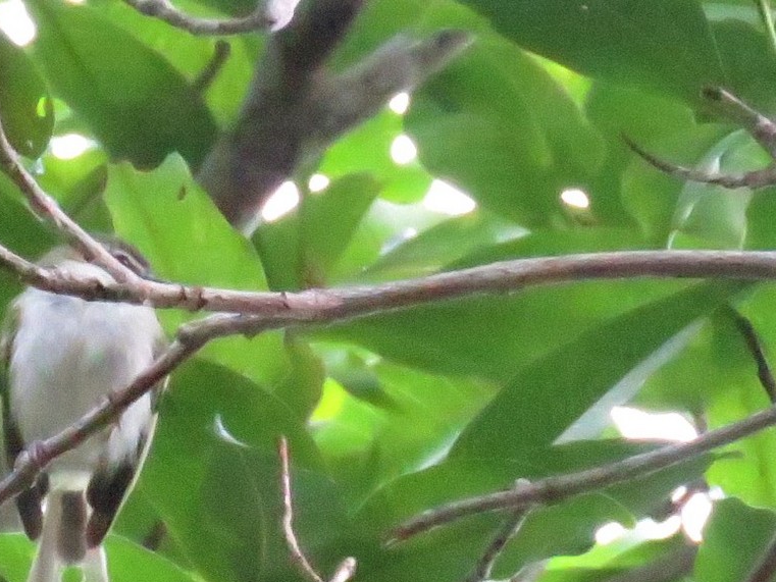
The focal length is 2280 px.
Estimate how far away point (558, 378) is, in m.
0.50
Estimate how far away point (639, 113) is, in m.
0.58
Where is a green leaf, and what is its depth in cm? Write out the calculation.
Location: (493, 313)
Edges: (321, 330), (666, 283)
Size in the image = √((666 - 321)² + (330 - 283)²) = 348 px
Actual size ≈ 8.3 cm
Distance = focal length × actual size / size in the image = 2280 × 8.3 / 348 = 54.4 cm
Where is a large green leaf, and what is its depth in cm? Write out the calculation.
Location: (587, 375)
Edges: (453, 454), (737, 285)
Size in the image = √((737 - 453)² + (454 - 285)²) = 330 px
Actual size ≈ 7.2 cm
Distance = focal length × actual size / size in the image = 2280 × 7.2 / 330 = 49.7 cm
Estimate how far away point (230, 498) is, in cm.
48.3
